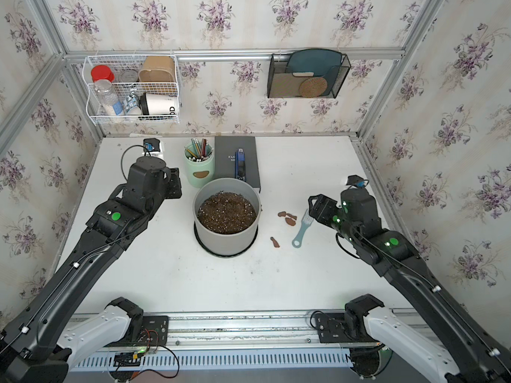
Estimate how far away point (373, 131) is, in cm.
121.8
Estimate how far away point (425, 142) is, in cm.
92.2
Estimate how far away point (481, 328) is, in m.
0.425
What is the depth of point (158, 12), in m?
0.886
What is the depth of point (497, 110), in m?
0.702
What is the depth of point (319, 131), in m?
1.275
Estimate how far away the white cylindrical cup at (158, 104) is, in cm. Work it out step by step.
Opposite edges: (138, 104), (179, 104)
True span ≈ 13.7 cm
Span in the image = 179 - 138 = 41 px
Focal length ≈ 270 px
Depth = focal length · true span / span in the image = 270 · 13.7 / 41 = 90.2 cm
